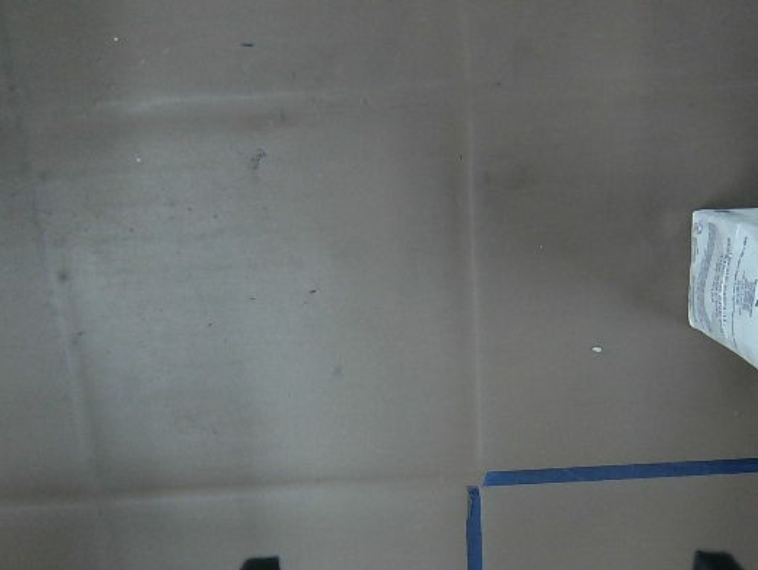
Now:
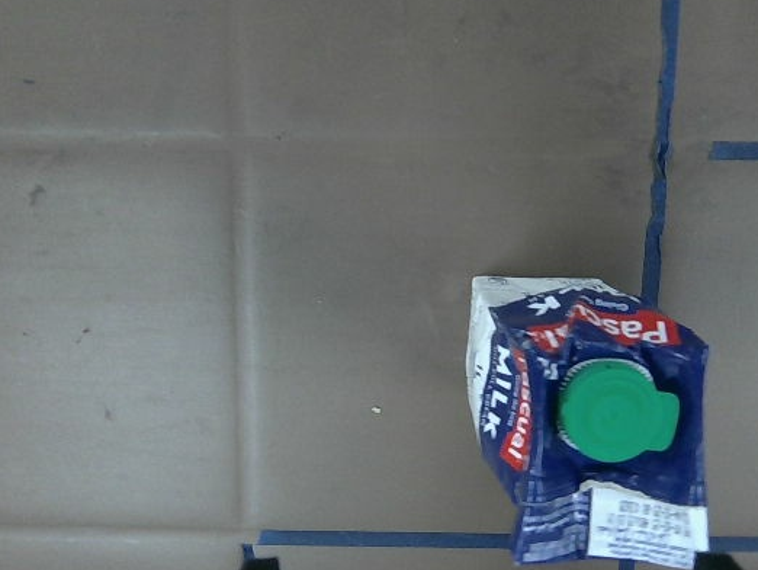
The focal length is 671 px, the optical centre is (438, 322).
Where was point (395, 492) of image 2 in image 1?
[615, 426]
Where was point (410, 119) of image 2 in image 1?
[630, 56]
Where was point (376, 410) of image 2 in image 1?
[597, 349]
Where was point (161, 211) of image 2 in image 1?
[384, 167]
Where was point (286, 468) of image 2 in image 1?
[510, 411]
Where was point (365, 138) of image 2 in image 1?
[585, 79]
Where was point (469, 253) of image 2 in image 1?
[687, 188]
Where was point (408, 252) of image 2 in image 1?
[628, 190]
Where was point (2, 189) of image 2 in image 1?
[225, 157]
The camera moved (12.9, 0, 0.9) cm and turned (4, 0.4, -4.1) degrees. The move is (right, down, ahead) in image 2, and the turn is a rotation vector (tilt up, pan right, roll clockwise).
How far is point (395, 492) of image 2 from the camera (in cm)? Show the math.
In image 1: (615, 426)
Lens distortion: small
Corrected for the turn = (615, 426) rotated by (-4, -0.4, 4.1) degrees = (603, 487)
Shift in x = 603 - 395 = 208 px
Pixels from centre = 603 - 438 = 165 px
Depth = (focal length × move right - pixels from centre × move ahead) / shift = (671 × 12.9 - 165 × 0.9) / 208 = (8655.9 - 148.5) / 208 = 8507.4 / 208 = 40.9 cm
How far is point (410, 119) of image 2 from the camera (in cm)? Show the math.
In image 1: (630, 56)
Lens distortion: small
Corrected for the turn = (630, 56) rotated by (-4, -0.4, 4.1) degrees = (637, 123)
Shift in x = 637 - 410 = 227 px
Pixels from centre = 637 - 438 = 199 px
Depth = (focal length × move right - pixels from centre × move ahead) / shift = (671 × 12.9 - 199 × 0.9) / 227 = (8655.9 - 179.1) / 227 = 8476.8 / 227 = 37.3 cm
